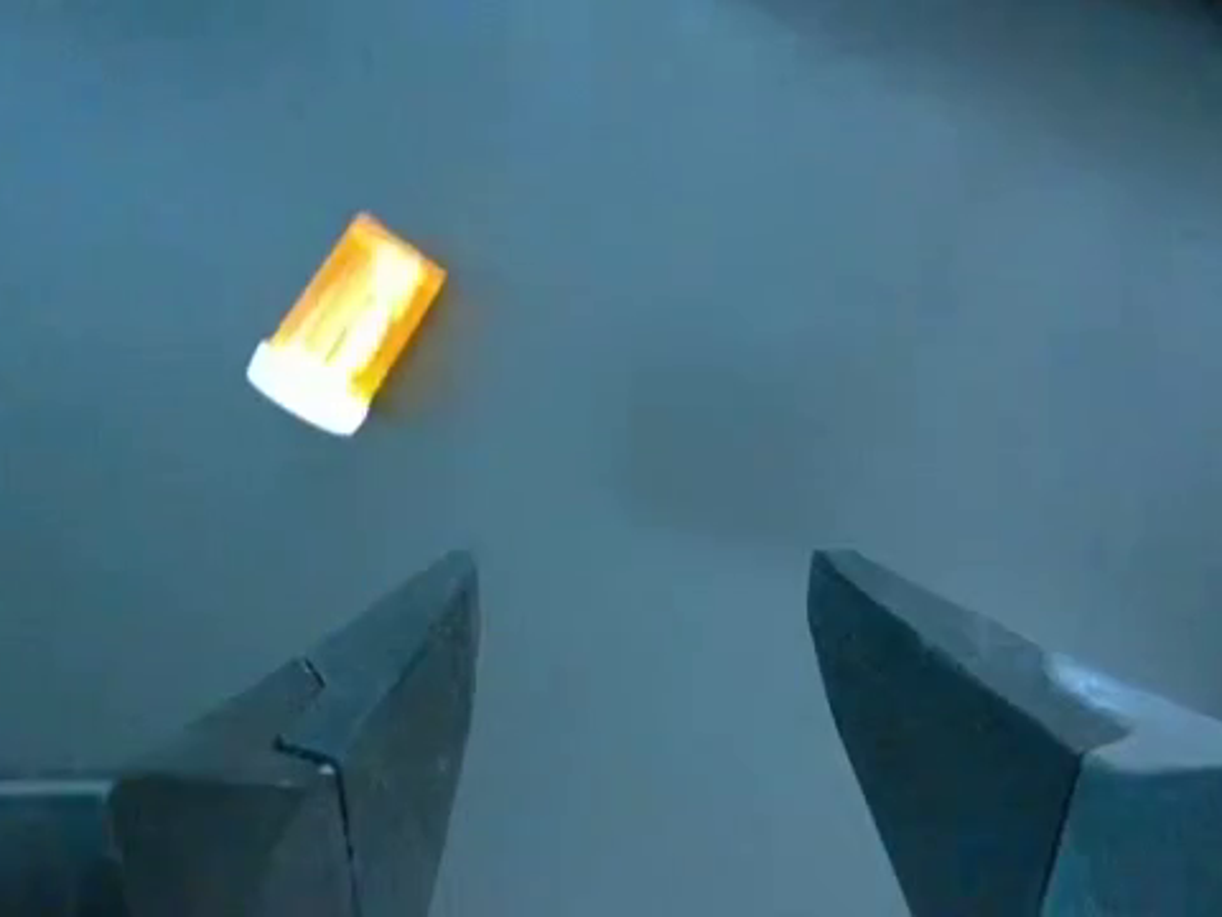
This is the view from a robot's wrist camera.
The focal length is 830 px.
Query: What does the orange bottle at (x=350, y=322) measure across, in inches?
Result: 1.7
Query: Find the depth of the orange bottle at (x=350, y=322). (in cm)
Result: 30.3
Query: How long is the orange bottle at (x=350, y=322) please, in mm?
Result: 75
